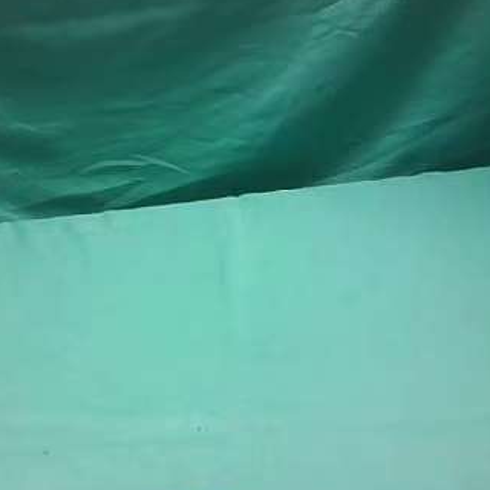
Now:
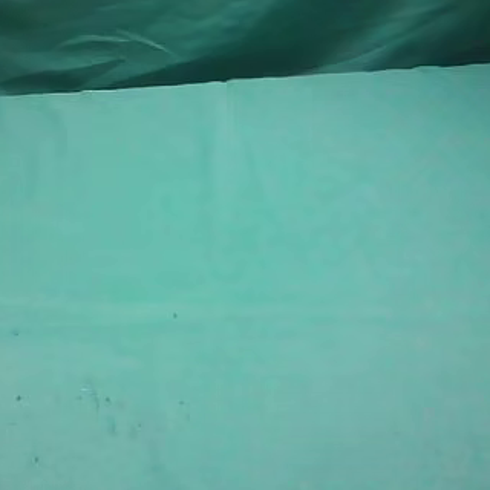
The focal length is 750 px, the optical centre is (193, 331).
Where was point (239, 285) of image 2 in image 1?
[260, 395]
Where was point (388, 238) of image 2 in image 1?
[402, 342]
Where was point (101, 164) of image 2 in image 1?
[124, 281]
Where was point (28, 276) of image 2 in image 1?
[57, 394]
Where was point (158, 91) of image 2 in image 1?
[175, 207]
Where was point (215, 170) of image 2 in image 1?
[232, 282]
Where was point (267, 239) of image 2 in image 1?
[285, 348]
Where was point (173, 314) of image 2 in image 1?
[197, 427]
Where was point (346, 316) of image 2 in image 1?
[367, 422]
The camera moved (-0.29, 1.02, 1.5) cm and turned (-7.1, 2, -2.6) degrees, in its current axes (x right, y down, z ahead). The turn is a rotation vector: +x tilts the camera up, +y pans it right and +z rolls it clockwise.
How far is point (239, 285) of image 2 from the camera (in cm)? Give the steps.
Match in image 1: (260, 395)
Lens distortion: small
Corrected for the turn = (260, 395) rotated by (7.1, -2, 2.6) degrees = (233, 304)
Parallax in y = 304 - 285 = 19 px
Pixels from centre = 304 - 331 = -27 px
Depth = (focal length * move down - pixels from centre * move ahead) / parallax = (750 * 1.02 - (-27) * 1.5) / 19 = (765 - (-40.5)) / 19 = 805.5 / 19 = 42.4 cm
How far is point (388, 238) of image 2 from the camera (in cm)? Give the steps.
Match in image 1: (402, 342)
Lens distortion: small
Corrected for the turn = (402, 342) rotated by (7.1, -2, 2.6) degrees = (376, 258)
Parallax in y = 258 - 238 = 20 px
Pixels from centre = 258 - 331 = -73 px
Depth = (focal length * move down - pixels from centre * move ahead) / parallax = (750 * 1.02 - (-73) * 1.5) / 20 = (765 - (-109.5)) / 20 = 874.5 / 20 = 43.7 cm
